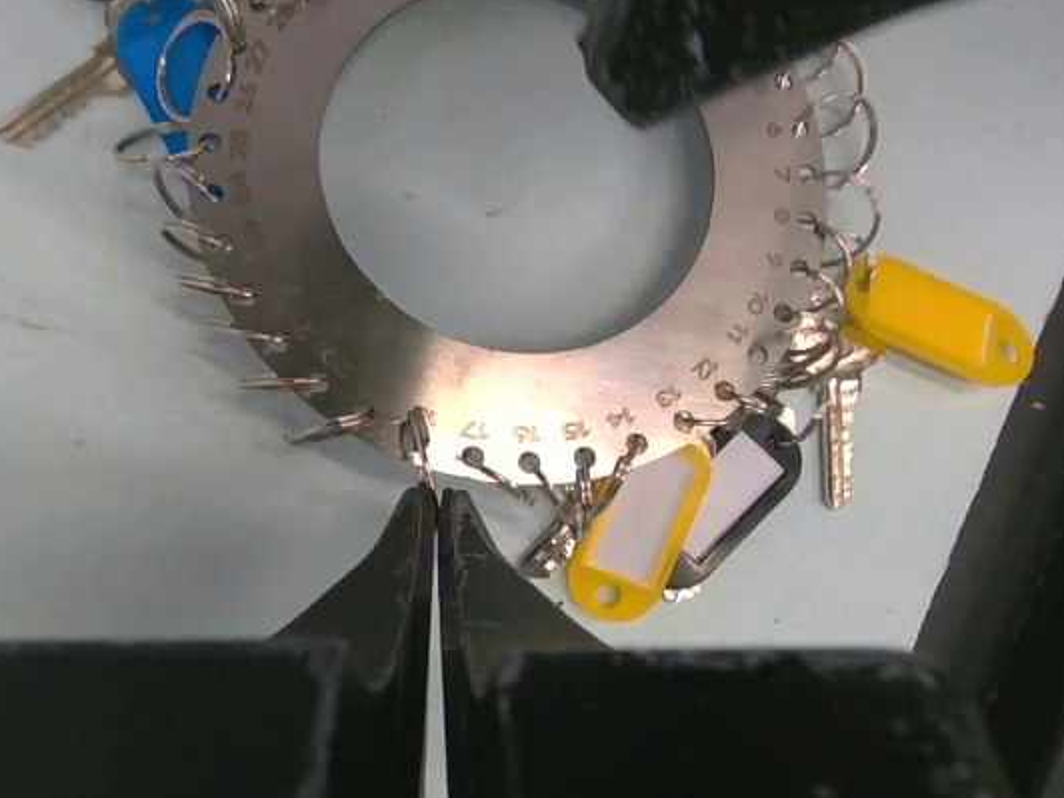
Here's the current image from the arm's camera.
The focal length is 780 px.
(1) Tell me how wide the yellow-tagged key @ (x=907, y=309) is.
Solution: 0.019 m
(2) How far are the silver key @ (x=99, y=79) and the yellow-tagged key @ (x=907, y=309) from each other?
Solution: 0.194 m
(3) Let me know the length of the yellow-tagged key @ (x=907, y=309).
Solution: 0.049 m
